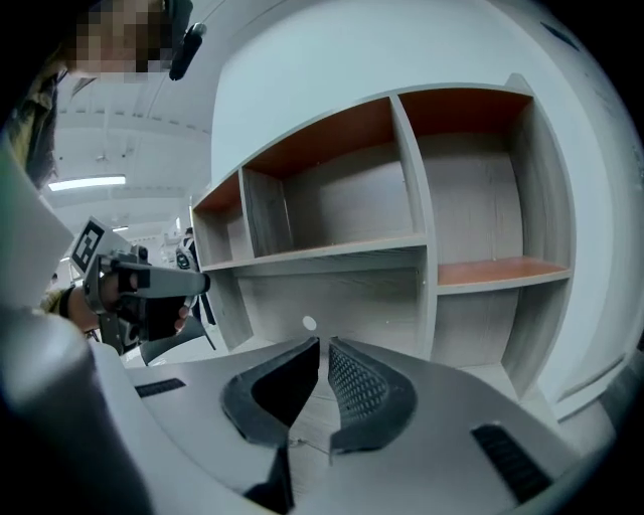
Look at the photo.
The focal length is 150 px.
the round white cap at 307,324 range from camera (inches) ... 17.8
pixel 279,214 camera range (inches) ... 14.7
camera-to-pixel 291,178 distance (inches) ... 14.9
